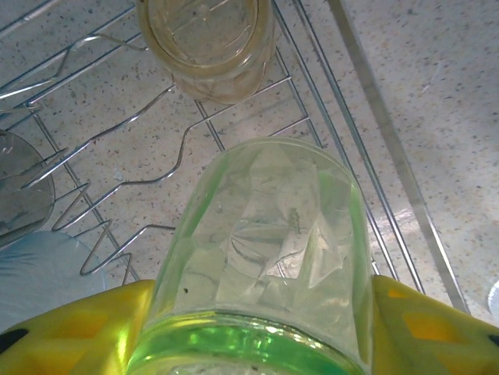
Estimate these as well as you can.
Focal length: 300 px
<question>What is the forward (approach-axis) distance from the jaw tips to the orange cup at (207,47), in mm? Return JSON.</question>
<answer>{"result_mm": 73}</answer>
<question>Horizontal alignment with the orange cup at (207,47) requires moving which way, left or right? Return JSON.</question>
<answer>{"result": "left"}</answer>
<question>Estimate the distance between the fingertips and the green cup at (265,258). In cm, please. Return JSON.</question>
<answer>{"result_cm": 2.5}</answer>
